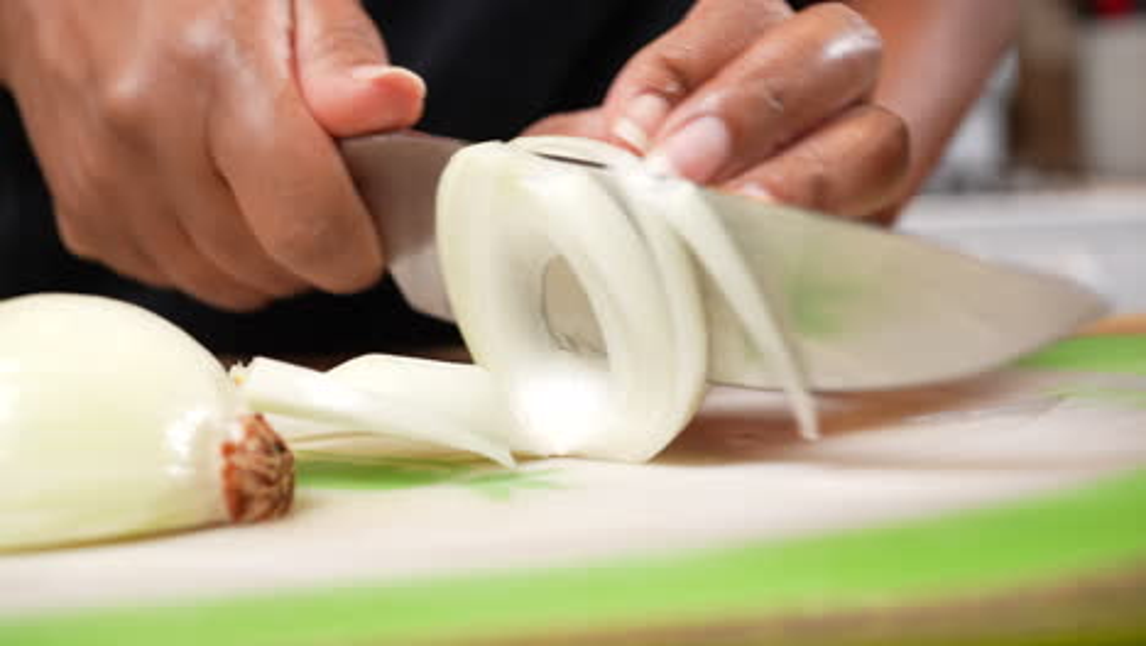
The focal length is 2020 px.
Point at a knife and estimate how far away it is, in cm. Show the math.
Pixel: (797, 265)
Opposite edges: (363, 199), (1098, 316)
Apparent size = √((1098 - 363)² + (316 - 199)²) = 744 px
Physical size ≈ 18.5 cm
Distance = focal length · physical size / apparent size = 2020 · 18.5 / 744 = 50.2 cm
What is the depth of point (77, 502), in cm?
43.8
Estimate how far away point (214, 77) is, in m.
0.58
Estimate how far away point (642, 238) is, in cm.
48.8
